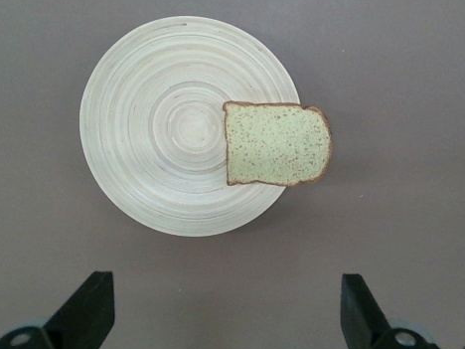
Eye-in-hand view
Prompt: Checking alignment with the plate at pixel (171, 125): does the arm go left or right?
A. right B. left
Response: B

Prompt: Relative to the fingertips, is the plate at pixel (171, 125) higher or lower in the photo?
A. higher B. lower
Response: A

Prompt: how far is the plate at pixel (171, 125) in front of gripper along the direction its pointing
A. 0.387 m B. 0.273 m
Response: A

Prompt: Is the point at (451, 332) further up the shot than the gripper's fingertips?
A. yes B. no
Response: B

